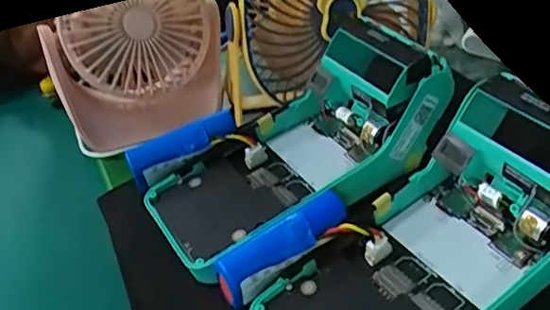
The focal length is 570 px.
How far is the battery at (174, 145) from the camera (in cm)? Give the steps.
Opposite edges: (132, 173), (235, 124)
Real size ≈ 6.7 cm
Apparent size = √((235 - 132)² + (173 - 124)²) = 114 px
Distance from the camera = focal length · real size / apparent size = 570 · 6.7 / 114 = 33.5 cm
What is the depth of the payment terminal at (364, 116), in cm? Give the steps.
Opposite edges: (183, 265), (434, 52)
Real size ≈ 18.3 cm
Apparent size = √((434 - 183)² + (265 - 52)²) = 329 px
Distance from the camera = focal length · real size / apparent size = 570 · 18.3 / 329 = 31.7 cm
